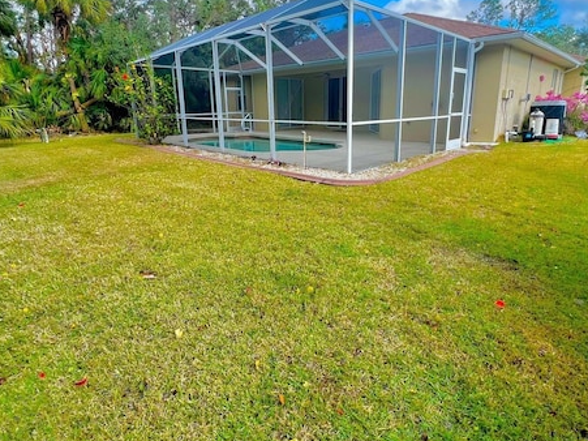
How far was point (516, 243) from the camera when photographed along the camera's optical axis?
11.3ft

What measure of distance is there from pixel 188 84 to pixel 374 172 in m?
8.18

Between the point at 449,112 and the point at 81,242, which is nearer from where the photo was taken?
the point at 81,242

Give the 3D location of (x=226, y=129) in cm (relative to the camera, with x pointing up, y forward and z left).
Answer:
(366, 1357, 267)

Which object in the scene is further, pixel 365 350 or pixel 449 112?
pixel 449 112

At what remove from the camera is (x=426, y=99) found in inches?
340

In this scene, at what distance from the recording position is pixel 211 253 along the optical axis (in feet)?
11.0

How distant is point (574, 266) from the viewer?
2.98 meters

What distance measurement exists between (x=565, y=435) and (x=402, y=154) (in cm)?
692

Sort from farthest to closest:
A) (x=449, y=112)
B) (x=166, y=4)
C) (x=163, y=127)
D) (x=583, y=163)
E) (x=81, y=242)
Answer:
(x=166, y=4), (x=163, y=127), (x=449, y=112), (x=583, y=163), (x=81, y=242)

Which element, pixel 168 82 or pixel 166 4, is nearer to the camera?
pixel 168 82

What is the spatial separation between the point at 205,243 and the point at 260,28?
5.52 m

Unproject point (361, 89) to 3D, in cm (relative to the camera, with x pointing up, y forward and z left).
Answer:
(438, 1099, -227)

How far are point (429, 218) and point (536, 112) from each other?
8.92 metres

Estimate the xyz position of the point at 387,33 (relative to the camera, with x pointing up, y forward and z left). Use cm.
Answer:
(389, 673, -196)

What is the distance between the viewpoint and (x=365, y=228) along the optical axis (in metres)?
3.83

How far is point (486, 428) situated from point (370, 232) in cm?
222

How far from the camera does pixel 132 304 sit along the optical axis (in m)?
2.63

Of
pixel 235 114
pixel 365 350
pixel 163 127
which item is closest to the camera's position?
pixel 365 350

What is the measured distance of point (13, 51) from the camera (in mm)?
12569

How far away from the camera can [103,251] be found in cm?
348

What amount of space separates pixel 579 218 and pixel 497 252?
5.55 feet

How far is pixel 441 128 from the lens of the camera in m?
8.72
